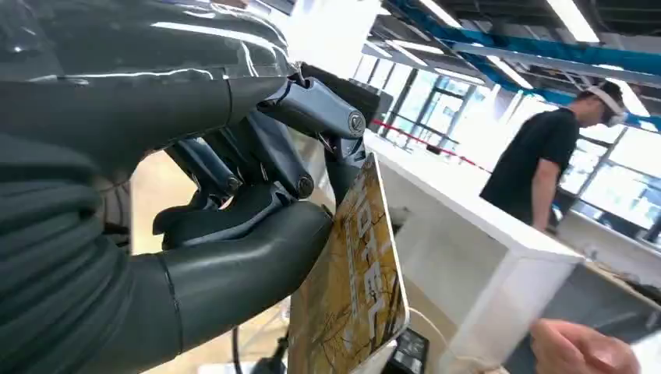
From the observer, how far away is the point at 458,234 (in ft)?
2.370

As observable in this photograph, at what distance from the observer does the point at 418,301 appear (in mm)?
722

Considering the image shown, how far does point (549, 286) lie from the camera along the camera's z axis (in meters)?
0.528

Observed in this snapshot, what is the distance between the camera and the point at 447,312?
704mm

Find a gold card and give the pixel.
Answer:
(354, 304)

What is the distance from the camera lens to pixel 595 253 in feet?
7.664

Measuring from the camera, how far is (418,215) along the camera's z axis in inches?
32.24
